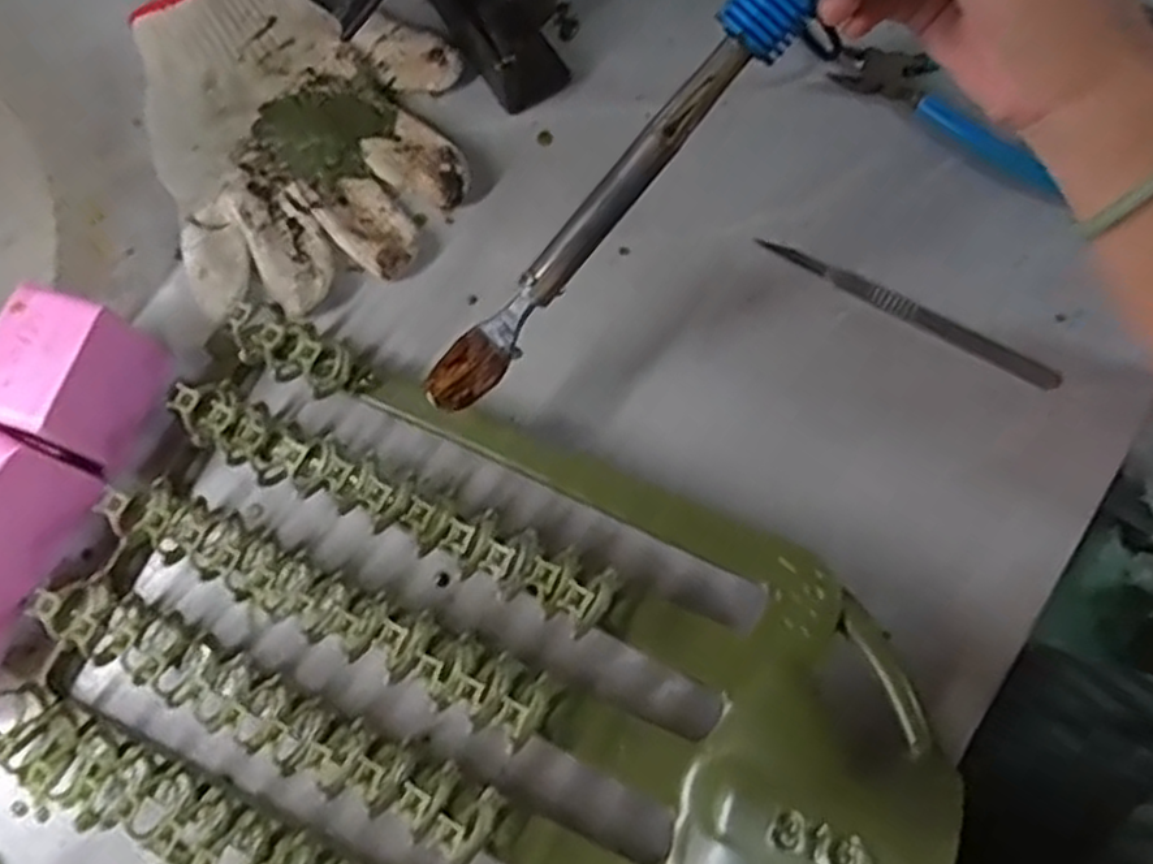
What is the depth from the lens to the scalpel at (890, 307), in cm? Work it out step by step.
Edges: (762, 240), (1059, 385)
Physical size across the view ≈ 15.1 cm
Apparent size = √((1059 - 762)² + (385 - 240)²) = 331 px
Focal length ≈ 940 px
Depth = focal length × physical size / apparent size = 940 × 15.1 / 331 = 42.9 cm
